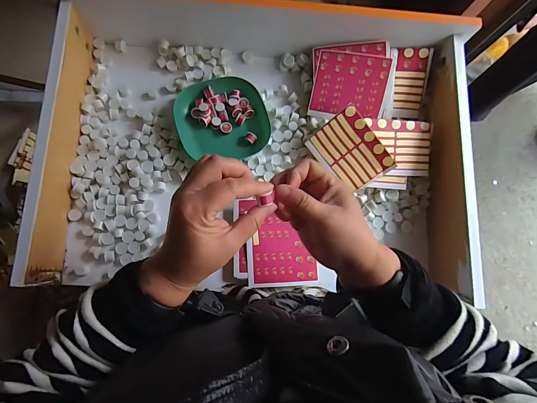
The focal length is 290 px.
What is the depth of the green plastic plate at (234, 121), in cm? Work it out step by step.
Edge pixels: (173, 118), (269, 118)
Real size ≈ 15.0 cm
Apparent size = 269 − 173 = 96 px
Depth = focal length × real size / apparent size = 290 × 15.0 / 96 = 45.3 cm
